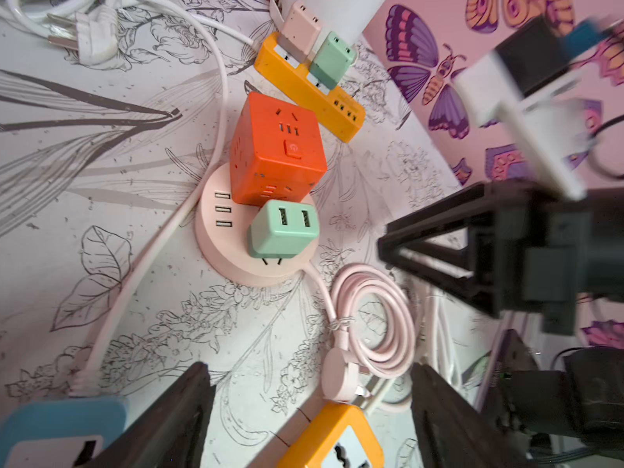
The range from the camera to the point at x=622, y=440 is 238 millimeters.
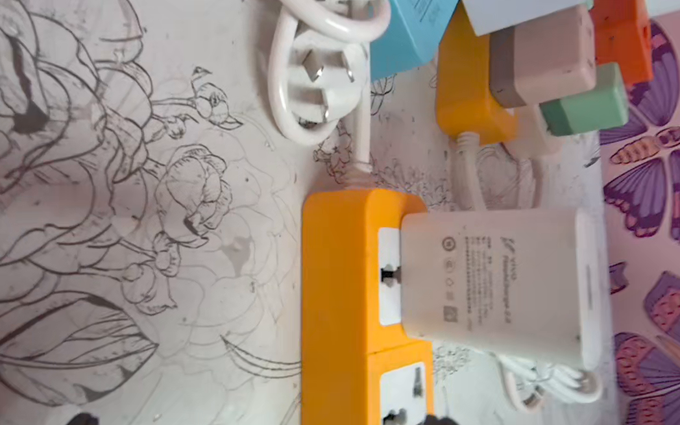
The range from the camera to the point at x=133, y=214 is 118 millimeters.
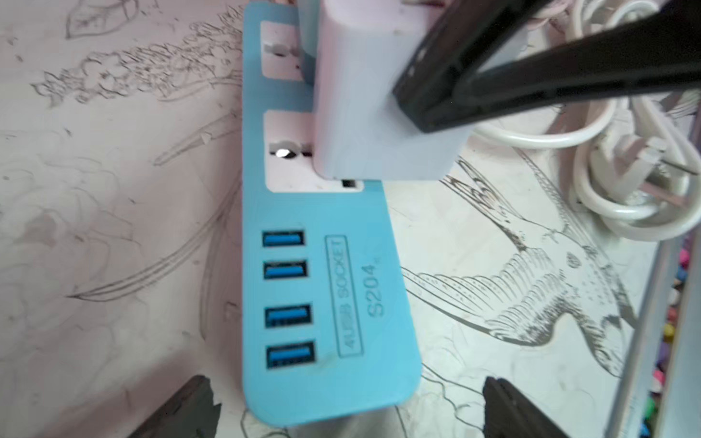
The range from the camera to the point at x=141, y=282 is 121 millimeters.
